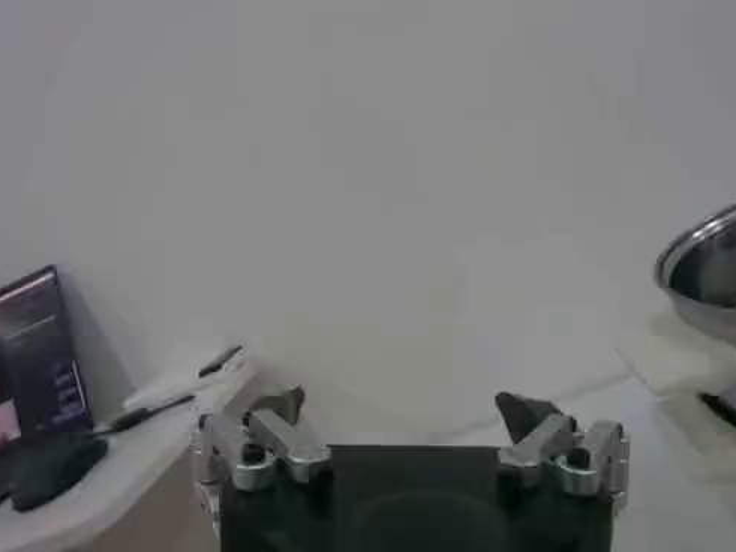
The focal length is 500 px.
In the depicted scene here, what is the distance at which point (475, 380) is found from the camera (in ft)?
2.23

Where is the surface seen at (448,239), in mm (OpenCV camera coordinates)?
(107, -48, 649)

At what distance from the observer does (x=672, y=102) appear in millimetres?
554

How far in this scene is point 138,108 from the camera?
2.314 feet

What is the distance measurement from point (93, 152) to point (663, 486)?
82.4cm

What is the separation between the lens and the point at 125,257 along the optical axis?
753mm

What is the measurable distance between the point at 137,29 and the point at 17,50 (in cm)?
20.0

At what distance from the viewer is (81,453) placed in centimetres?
53.5

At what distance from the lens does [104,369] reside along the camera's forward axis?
0.79m

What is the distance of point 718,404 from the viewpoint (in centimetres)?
27.3

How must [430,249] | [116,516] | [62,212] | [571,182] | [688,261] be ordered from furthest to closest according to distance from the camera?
1. [62,212]
2. [430,249]
3. [571,182]
4. [116,516]
5. [688,261]

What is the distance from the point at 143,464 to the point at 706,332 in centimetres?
48.4

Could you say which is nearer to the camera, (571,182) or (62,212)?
(571,182)

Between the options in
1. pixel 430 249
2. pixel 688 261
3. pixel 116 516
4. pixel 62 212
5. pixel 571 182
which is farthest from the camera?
pixel 62 212

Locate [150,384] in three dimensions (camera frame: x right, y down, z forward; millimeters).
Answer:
(-338, 169, 774)

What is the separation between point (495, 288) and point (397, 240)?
144 mm

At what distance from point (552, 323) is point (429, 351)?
0.17m

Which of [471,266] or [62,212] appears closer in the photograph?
[471,266]

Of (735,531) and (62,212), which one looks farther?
(62,212)

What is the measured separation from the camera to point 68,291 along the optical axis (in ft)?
2.56

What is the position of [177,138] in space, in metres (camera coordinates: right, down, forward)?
(-0.268, -0.194, 0.701)

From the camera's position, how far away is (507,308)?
2.138 ft

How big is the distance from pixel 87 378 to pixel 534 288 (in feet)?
2.30
